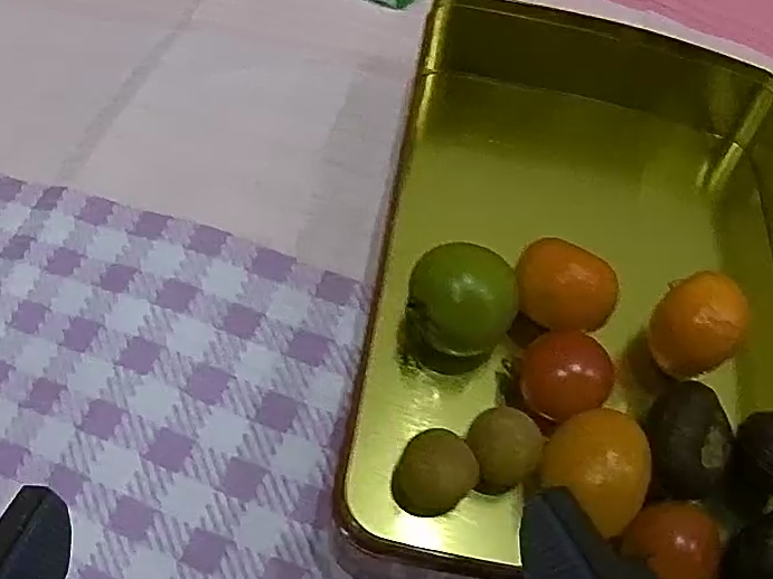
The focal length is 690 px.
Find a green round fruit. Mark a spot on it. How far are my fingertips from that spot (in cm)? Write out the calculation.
Where the fingertips would meet: at (292, 492), depth ≈ 13.1 cm
Green round fruit: at (463, 291), depth ≈ 21.6 cm
Forward = object depth - fingertip depth = 21.6 - 13.1 = 8.5 cm
Right of the fingertips ≈ 5.4 cm
Down from the fingertips ≈ -4.1 cm
Distance = √(forward² + right² + down²) = √(8.5² + 5.4² + (-4.1)²) = 10.9 cm
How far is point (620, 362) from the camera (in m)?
0.236
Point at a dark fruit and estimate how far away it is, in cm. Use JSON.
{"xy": [687, 421], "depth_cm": 19.1}
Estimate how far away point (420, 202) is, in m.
0.273
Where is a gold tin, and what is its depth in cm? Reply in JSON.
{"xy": [649, 149], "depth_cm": 28.8}
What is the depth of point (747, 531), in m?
0.190
